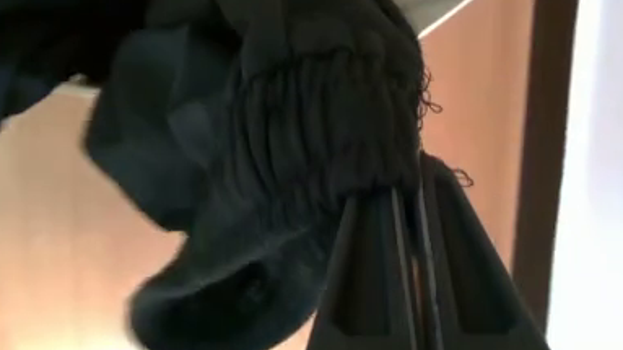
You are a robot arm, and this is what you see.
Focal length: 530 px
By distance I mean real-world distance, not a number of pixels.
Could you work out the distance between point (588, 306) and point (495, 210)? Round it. 0.18 m
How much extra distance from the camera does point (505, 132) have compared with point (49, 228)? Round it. 0.14 m
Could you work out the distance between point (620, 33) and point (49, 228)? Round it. 0.62 m
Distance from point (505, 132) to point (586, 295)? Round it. 0.24 m
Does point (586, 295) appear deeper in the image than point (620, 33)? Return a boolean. True
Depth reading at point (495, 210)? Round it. 0.72 m
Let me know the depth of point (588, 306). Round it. 0.61 m
